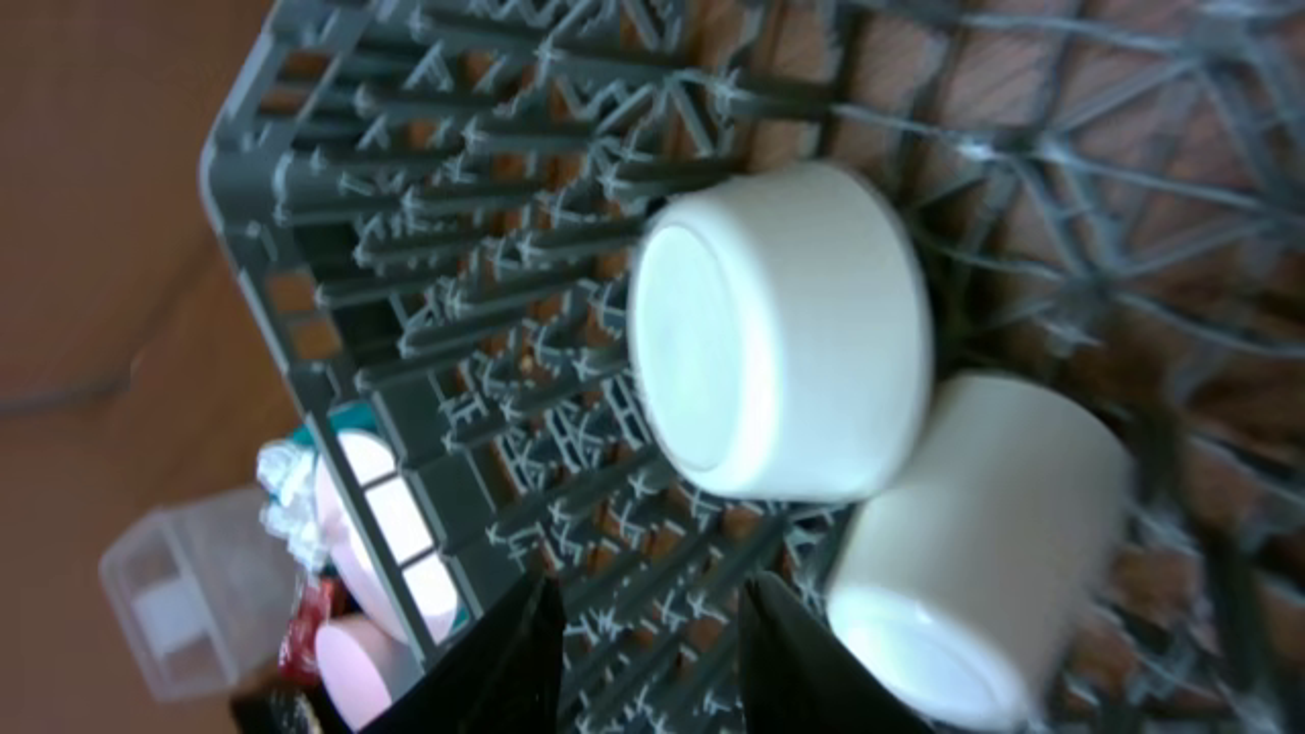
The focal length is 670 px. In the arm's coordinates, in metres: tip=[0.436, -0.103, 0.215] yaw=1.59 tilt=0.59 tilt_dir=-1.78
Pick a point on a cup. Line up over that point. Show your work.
Cup: pixel (981, 541)
Going straight down, the gripper lands at: (867, 390)
Gap right in the picture: about 0.034 m
Gap up in the picture: about -0.037 m
Picture right, in the arm's axes = (cos(yaw), sin(yaw)) = (cos(1.59), sin(1.59)) = (-0.019, 1.000)
Picture up, in the arm's axes = (-sin(yaw), cos(yaw)) = (-1.000, -0.019)
Move = gap right * picture right + gap up * picture up = 0.034 * (-0.019, 1.000) + (-0.037) * (-1.000, -0.019) = (0.036, 0.035) m
New position = tip + move = (0.436, -0.103) + (0.036, 0.035) = (0.472, -0.068) m
Length of the move = sqrt(0.036^2 + 0.035^2) = 0.050 m
Lined up already (within 0.02 m)? 0.050 >= 0.02, so no
